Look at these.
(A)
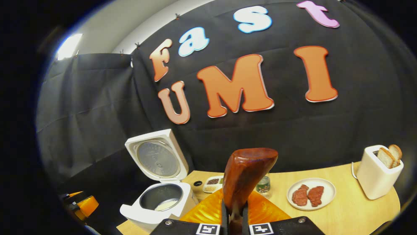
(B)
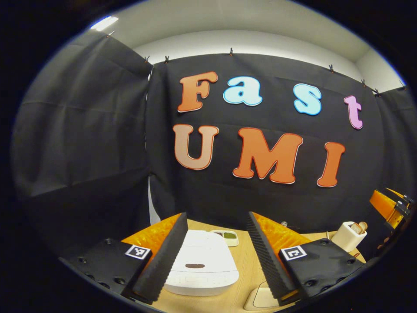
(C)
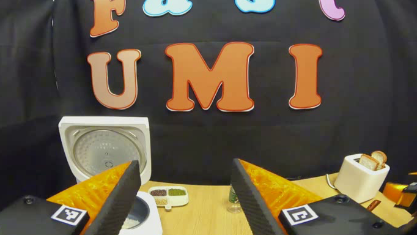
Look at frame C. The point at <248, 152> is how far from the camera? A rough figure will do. 33 in.
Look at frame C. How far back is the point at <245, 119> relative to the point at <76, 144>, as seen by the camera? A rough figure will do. 14 in.
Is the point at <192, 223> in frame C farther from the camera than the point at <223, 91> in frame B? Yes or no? No.
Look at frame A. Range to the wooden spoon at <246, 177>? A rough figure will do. 3 in.
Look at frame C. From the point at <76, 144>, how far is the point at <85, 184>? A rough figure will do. 18 in.
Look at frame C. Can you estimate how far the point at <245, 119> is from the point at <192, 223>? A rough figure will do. 20 in.
